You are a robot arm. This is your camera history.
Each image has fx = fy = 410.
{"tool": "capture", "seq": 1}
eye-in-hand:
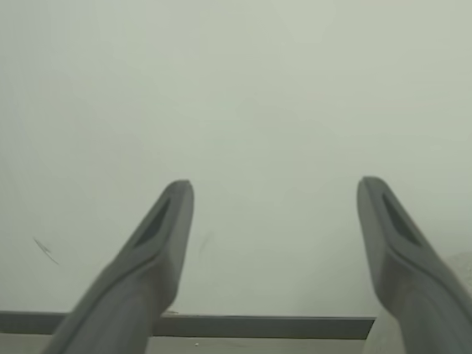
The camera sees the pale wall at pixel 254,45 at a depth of 573 mm.
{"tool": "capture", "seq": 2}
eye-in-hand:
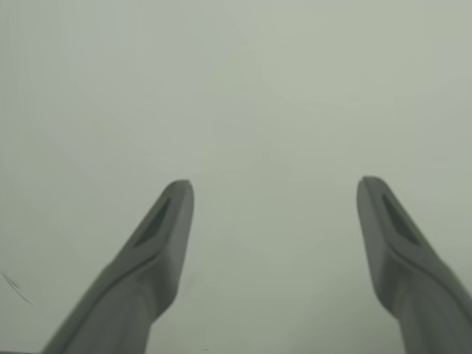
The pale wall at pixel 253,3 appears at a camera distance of 488 mm.
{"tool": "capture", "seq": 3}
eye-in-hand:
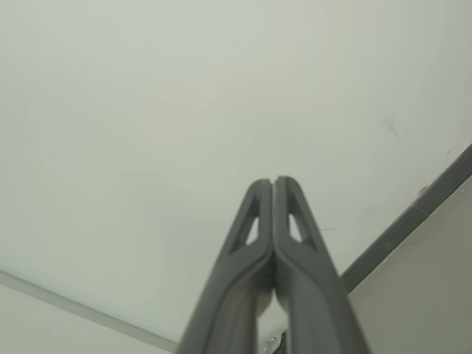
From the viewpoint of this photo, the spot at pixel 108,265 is 982 mm away.
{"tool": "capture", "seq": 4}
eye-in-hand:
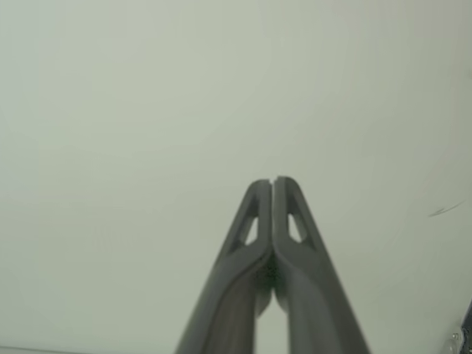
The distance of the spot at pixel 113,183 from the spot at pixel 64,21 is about 294 mm.
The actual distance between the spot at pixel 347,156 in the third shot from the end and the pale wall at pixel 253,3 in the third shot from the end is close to 218 mm.
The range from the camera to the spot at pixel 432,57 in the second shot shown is 488 mm.
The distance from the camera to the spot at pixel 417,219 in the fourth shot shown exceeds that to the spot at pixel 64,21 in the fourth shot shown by 138 mm.
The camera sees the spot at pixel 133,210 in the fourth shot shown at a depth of 852 mm.
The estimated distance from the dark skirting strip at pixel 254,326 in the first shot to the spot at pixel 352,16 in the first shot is 552 mm.
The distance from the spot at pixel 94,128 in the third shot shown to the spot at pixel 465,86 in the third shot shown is 677 mm.
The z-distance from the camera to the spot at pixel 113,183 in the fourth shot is 823 mm.
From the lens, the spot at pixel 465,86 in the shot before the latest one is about 725 mm away.
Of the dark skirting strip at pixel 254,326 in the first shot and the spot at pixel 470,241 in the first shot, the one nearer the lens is the spot at pixel 470,241 in the first shot.
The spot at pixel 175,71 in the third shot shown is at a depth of 737 mm.
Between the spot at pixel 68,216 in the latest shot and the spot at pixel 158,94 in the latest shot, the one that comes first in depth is the spot at pixel 158,94 in the latest shot.
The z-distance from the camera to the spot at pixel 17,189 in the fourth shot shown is 839 mm.
